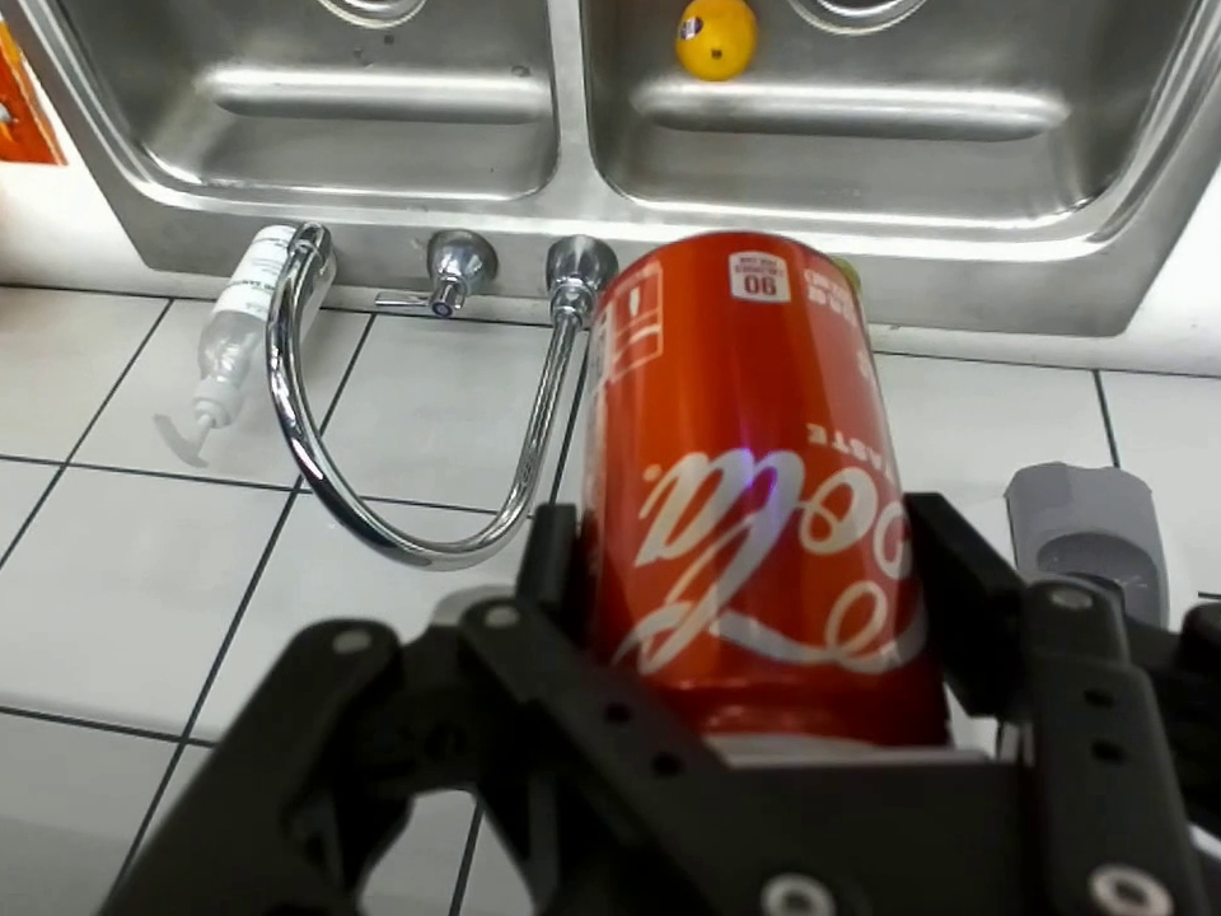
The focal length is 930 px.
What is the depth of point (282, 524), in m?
0.70
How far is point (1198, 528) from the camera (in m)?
0.65
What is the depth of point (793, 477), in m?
0.14
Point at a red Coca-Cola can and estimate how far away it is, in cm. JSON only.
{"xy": [748, 445], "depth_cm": 14.1}
